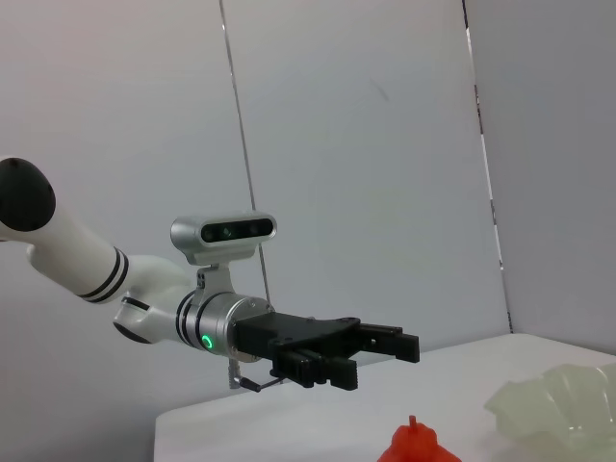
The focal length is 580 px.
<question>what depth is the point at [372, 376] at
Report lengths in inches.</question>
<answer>34.1 in.</answer>
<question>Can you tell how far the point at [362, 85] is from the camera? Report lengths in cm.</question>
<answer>92.7 cm.</answer>
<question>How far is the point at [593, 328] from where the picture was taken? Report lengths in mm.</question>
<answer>835 mm.</answer>
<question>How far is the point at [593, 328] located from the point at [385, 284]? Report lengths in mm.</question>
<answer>306 mm.</answer>
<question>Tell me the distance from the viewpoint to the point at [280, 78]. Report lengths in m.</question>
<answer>0.891 m.</answer>
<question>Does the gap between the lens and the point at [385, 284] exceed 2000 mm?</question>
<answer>Nope.</answer>
